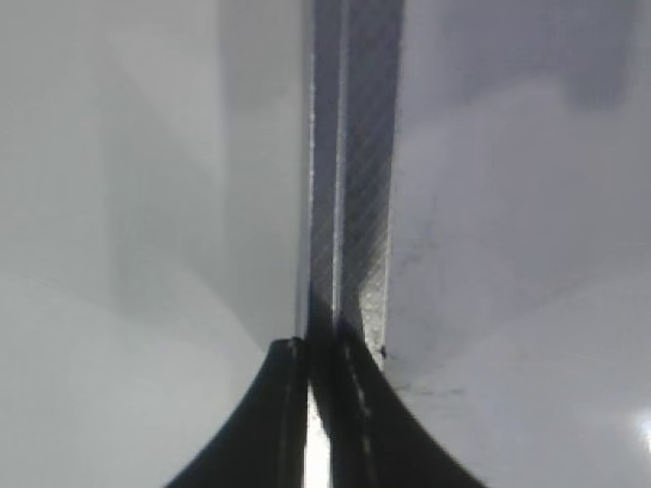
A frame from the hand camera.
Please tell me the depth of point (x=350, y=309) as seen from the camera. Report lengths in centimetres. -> 11.5 cm
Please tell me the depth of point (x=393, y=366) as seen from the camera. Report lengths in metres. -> 0.127 m
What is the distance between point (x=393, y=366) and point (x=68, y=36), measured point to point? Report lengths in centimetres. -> 8.9 cm
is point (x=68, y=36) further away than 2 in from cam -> yes
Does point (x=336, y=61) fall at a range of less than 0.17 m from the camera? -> yes
